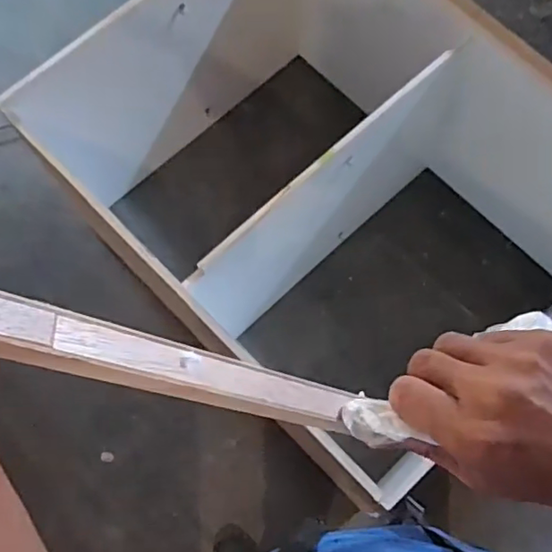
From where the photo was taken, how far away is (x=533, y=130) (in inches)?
49.44

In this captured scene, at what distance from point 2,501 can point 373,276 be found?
1396mm

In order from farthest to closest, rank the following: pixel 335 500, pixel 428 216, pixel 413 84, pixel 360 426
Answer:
pixel 428 216 > pixel 335 500 > pixel 413 84 > pixel 360 426

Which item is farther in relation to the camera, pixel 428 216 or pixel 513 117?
pixel 428 216

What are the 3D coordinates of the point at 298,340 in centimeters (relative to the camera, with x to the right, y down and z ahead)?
(6.2, 17.7, 152.3)

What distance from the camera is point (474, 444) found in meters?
0.26

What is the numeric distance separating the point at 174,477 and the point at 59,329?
1.21 m

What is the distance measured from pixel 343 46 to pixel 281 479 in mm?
1094

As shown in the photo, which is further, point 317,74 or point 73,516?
point 317,74

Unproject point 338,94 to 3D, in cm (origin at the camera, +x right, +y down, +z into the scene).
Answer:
(18.1, -49.9, 169.4)

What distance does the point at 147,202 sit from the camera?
1.63 m

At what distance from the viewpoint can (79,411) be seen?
1348 millimetres

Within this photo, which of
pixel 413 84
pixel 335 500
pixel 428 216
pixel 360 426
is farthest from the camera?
pixel 428 216

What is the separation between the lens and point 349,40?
4.982ft

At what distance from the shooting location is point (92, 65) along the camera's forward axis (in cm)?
124.7

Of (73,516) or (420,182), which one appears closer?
(73,516)

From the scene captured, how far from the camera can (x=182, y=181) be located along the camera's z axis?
5.474 feet

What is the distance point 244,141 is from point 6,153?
0.64 metres

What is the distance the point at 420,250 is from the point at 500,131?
0.35 metres

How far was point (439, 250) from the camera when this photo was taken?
1.52 metres

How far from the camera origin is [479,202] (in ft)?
4.92

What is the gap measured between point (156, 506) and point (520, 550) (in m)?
0.90

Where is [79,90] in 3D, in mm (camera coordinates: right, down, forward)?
(-394, -364, 1246)
